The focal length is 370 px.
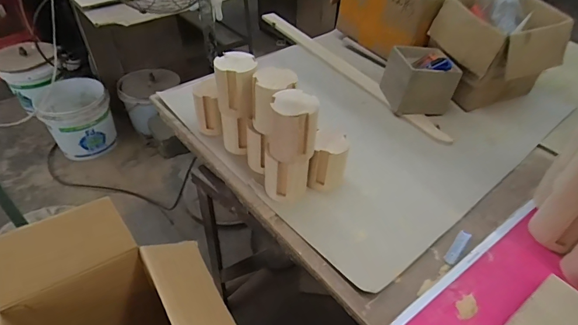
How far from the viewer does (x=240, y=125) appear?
2.367 ft

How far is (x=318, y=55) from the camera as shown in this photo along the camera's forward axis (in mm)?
1048

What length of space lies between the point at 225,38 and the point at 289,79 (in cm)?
173.5

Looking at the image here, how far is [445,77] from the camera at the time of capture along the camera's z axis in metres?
0.818

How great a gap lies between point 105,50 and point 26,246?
1298mm

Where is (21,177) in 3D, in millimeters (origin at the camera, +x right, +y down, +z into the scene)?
(-1168, 68, 1632)

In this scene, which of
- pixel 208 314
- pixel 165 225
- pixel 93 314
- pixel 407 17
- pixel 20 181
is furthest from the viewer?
pixel 20 181

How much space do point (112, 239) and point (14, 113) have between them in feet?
5.295

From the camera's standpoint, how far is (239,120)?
71.6 cm

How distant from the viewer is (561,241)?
0.622 m

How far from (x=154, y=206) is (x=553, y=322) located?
137.8cm

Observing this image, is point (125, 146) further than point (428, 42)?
Yes

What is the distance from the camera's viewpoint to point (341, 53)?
1136mm

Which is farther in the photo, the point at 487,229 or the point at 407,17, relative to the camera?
the point at 407,17

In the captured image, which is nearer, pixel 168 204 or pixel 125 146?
pixel 168 204

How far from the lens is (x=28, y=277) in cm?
65.7

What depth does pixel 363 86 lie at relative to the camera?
3.200 ft

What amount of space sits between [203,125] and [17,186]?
129.3cm

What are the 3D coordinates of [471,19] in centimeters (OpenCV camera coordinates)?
(38.6, -30.2, 79.1)

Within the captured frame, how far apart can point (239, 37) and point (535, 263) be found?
6.275ft

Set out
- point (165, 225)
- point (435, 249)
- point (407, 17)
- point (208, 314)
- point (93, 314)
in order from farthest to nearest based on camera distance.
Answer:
point (165, 225)
point (407, 17)
point (93, 314)
point (208, 314)
point (435, 249)

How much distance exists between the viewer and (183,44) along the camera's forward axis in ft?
6.063

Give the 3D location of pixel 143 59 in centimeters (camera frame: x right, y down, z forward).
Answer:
(-70.8, -50.1, 181.5)
